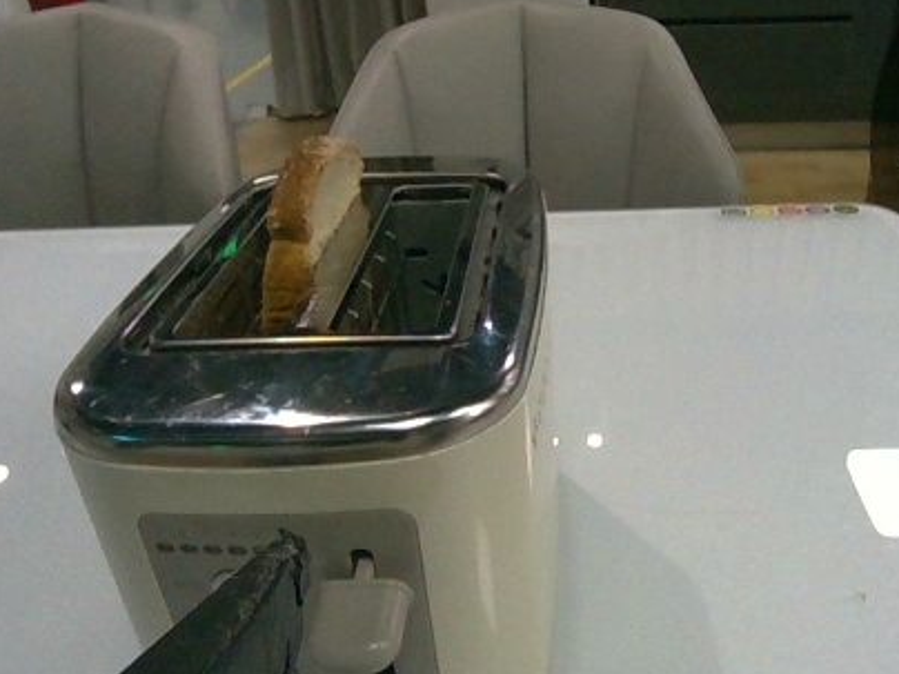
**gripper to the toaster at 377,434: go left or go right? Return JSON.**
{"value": "left"}

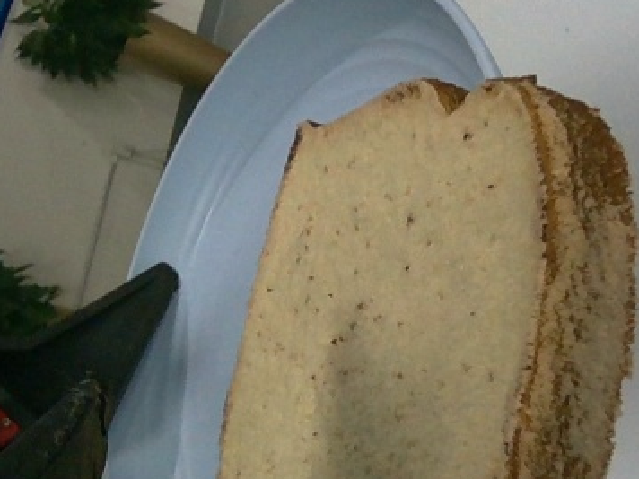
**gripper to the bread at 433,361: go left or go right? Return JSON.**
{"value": "right"}

